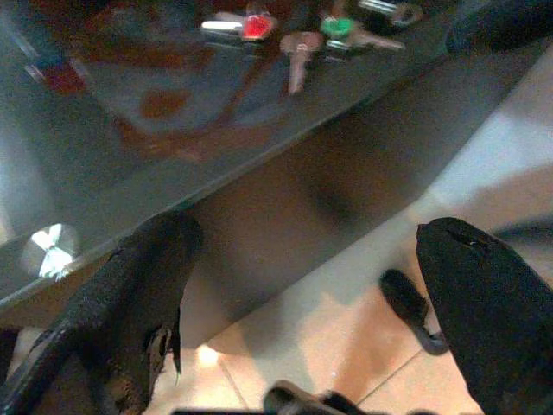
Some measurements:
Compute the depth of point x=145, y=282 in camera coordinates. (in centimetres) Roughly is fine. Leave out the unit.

7

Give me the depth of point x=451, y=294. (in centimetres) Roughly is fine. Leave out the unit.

8

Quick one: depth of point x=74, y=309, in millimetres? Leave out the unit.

61

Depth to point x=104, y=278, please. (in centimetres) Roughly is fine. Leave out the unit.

7

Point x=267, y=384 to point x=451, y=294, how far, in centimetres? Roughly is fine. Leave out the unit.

68

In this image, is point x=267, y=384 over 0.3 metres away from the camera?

Yes

